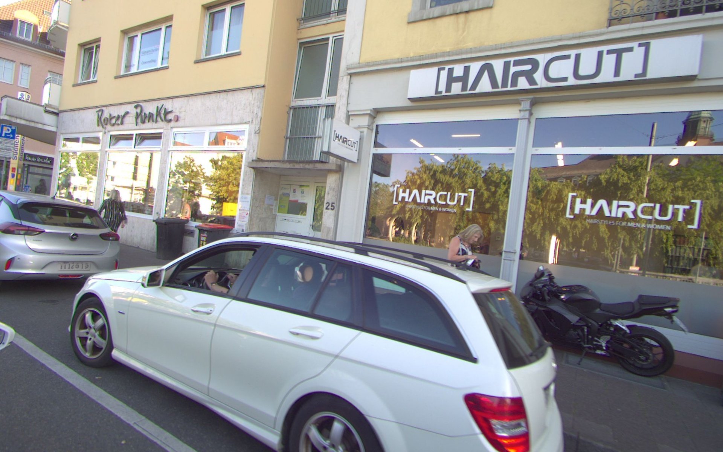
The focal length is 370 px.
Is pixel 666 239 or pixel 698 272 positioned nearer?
pixel 698 272

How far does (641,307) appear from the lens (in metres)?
4.45

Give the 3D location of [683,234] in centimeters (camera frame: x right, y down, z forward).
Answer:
(753, -3, 874)

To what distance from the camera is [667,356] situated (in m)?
4.46

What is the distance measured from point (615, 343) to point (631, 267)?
5.78 m

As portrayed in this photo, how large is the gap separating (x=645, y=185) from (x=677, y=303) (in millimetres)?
6217

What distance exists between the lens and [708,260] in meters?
7.93

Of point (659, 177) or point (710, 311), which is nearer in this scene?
point (710, 311)

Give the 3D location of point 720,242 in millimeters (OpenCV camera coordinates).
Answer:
(7910, 137, 8229)

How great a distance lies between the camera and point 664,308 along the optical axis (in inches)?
169

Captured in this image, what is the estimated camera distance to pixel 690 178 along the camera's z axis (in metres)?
8.75

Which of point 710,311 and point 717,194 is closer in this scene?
point 710,311

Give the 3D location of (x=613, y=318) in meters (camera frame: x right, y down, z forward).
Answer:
(3.10, 0.98, 4.60)

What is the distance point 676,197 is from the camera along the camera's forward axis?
8.86m

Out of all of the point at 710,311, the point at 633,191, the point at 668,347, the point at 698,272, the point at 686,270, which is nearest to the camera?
the point at 668,347

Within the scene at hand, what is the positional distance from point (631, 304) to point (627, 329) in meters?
0.37

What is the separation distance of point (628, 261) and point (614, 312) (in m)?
5.82

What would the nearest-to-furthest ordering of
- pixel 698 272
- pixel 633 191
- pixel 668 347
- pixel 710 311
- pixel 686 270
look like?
pixel 668 347 → pixel 710 311 → pixel 698 272 → pixel 686 270 → pixel 633 191

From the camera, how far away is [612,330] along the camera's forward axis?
15.2ft

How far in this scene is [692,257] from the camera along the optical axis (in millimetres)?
8448

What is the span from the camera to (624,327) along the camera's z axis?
15.0 feet

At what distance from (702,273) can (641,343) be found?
523 cm

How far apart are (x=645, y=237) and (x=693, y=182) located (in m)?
1.56
